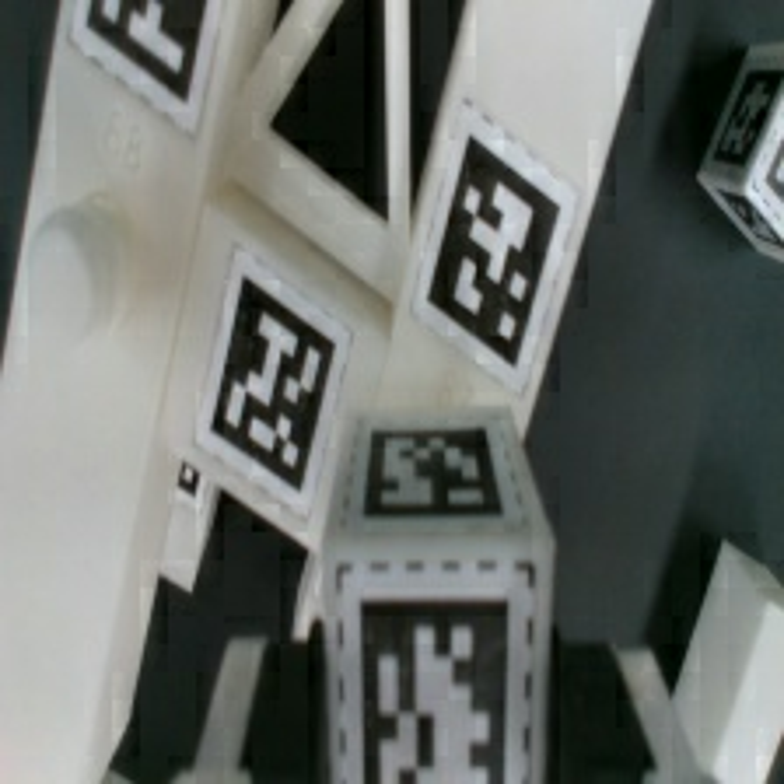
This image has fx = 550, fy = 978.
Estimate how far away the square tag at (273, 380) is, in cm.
11.0
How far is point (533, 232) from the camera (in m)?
0.108
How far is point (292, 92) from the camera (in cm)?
20.0
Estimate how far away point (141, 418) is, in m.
0.112
